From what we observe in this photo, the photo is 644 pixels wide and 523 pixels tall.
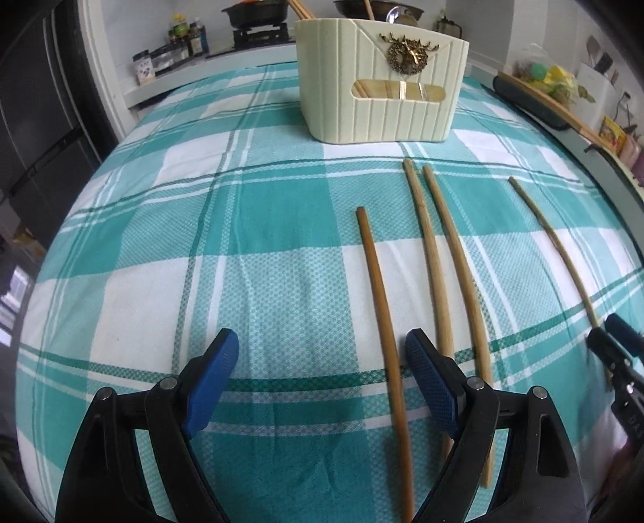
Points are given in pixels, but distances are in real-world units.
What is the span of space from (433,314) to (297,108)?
0.959 feet

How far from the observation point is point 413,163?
0.198m

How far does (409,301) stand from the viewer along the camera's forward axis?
0.417 ft

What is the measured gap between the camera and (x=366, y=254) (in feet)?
0.473

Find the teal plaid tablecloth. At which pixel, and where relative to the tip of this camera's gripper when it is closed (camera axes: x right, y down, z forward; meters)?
(282, 225), offset (-0.024, -0.061, 0.029)

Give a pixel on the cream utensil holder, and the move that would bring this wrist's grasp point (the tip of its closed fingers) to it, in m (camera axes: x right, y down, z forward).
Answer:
(382, 81), offset (0.054, -0.193, 0.034)

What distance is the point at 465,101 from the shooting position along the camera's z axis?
1.092ft

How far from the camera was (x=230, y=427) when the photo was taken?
9.3cm

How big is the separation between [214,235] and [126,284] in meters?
0.076

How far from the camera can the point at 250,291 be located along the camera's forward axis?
0.133 metres

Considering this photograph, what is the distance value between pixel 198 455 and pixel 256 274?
0.345 feet

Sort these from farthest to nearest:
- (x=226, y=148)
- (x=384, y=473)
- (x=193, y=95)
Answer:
1. (x=193, y=95)
2. (x=226, y=148)
3. (x=384, y=473)

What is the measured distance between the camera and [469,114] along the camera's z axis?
0.292 metres

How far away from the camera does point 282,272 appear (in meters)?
0.140

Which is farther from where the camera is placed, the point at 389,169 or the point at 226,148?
the point at 226,148

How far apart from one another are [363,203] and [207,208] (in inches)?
4.61

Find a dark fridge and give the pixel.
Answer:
(36, 121)

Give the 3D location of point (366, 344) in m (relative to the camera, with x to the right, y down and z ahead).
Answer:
(0.023, 0.038, 0.115)

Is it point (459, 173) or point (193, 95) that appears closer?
point (459, 173)

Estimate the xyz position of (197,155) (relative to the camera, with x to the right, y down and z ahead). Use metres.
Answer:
(-0.129, -0.118, 0.222)
